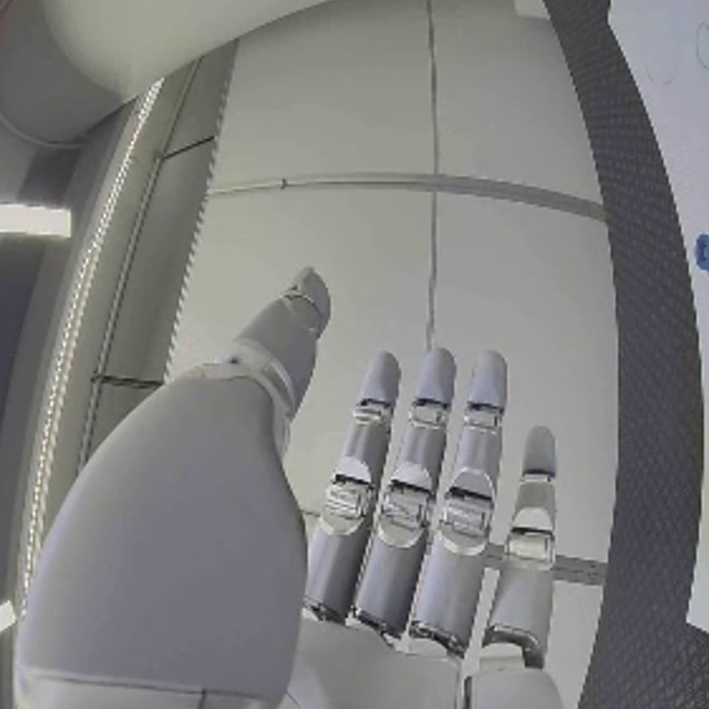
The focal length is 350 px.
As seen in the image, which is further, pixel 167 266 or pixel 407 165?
pixel 167 266

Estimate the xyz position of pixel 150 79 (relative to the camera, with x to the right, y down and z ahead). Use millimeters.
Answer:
(-932, -1151, 1338)

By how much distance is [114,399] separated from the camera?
1466mm

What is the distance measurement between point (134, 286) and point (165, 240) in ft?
0.873

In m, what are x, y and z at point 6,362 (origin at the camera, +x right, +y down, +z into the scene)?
(-1.663, -0.045, 1.103)

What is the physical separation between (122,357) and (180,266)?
50.8 cm

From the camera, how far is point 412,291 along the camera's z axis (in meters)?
1.003

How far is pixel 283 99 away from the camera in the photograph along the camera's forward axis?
1.281 m

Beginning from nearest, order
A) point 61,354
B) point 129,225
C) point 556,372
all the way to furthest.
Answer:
point 556,372
point 61,354
point 129,225

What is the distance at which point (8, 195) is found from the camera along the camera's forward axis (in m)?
1.132

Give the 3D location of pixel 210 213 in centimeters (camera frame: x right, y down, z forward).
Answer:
(-52.8, -44.9, 120.7)

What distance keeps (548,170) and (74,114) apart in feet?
7.097

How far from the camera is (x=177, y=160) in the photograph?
5.853ft

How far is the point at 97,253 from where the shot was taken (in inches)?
58.26

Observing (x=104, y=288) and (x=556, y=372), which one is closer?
(x=556, y=372)

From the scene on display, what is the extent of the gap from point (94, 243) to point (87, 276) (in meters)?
0.151

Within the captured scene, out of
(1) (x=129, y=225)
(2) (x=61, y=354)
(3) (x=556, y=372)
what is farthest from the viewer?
(1) (x=129, y=225)

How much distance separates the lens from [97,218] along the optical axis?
135.5 cm

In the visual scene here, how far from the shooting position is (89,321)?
1462mm

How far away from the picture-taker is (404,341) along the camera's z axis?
97.0 cm

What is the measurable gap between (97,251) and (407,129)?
1.581 meters

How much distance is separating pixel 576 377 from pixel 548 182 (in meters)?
0.498

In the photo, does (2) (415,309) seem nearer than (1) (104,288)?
Yes
